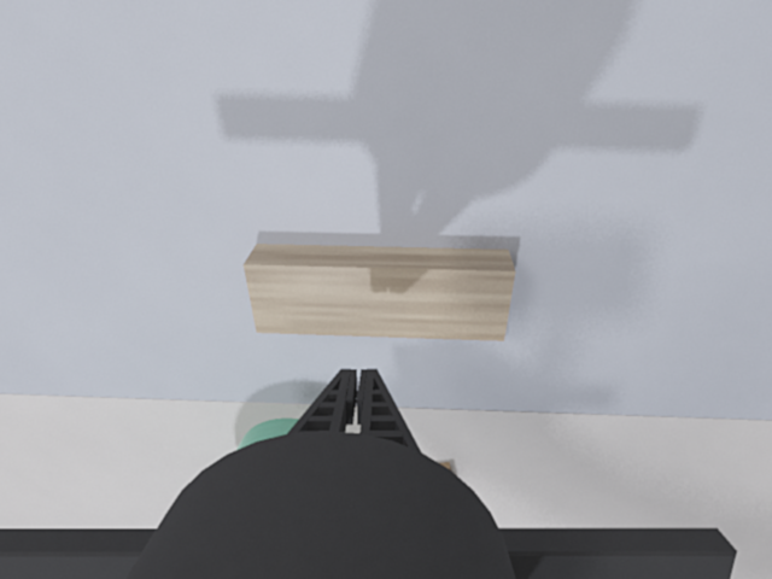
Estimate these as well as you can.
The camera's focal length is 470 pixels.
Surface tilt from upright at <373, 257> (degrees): 0
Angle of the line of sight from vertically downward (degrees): 33
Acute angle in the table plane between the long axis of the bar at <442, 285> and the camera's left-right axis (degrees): 0
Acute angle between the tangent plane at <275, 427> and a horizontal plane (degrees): 83
